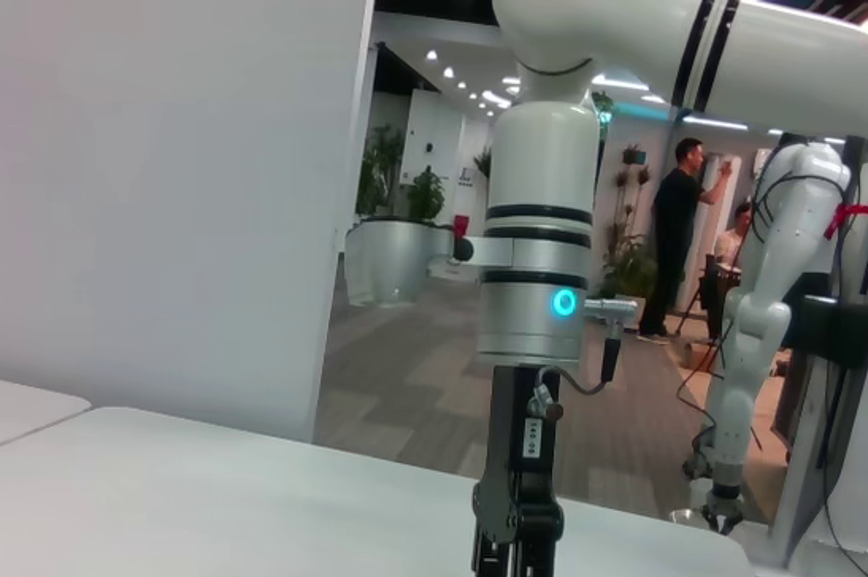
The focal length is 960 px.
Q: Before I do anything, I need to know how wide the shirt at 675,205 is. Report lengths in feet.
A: 0.7
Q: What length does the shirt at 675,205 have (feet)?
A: 1.6
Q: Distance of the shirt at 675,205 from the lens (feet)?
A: 16.7
